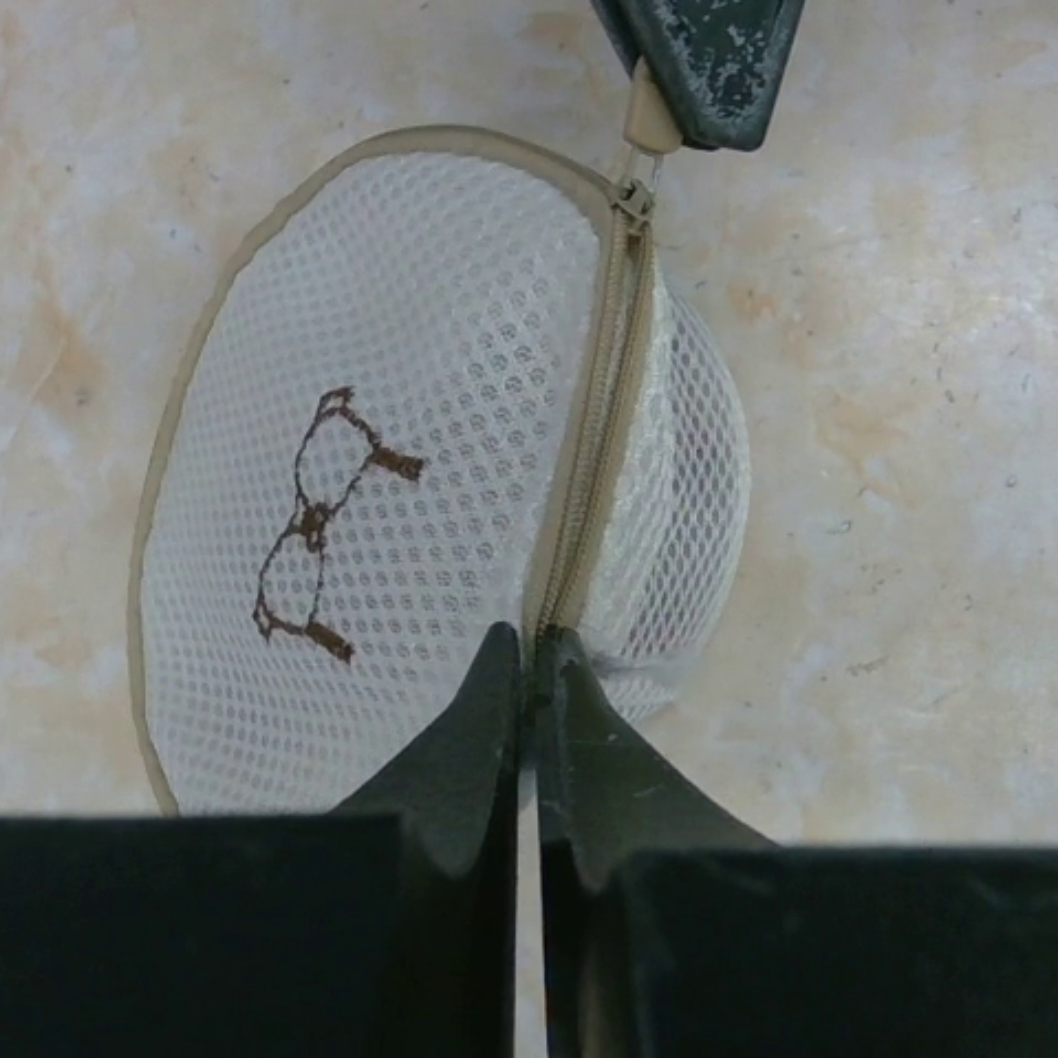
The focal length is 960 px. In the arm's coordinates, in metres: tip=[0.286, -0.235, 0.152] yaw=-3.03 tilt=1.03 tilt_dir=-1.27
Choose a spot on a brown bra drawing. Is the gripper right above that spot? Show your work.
Brown bra drawing: at (316, 512)
Where the gripper would land: (675, 654)
Error right in the image ~ -0.052 m
Error up in the image ~ 0.027 m
Image right, in the arm's axes = (cos(yaw), sin(yaw)) = (cos(-3.03), sin(-3.03)) = (-0.994, -0.111)
Image up, in the arm's axes = (-sin(yaw), cos(yaw)) = (0.111, -0.994)
Move = error right * image right + error up * image up = -0.052 * (-0.994, -0.111) + 0.027 * (0.111, -0.994) = (0.055, -0.021) m
Target = tip + move = (0.286, -0.235) + (0.055, -0.021) = (0.341, -0.256) m
Length of the move = sqrt(0.055**2 + (-0.021)**2) = 0.059 m
Lined up (within 0.02 m)? 0.059 >= 0.02, so no
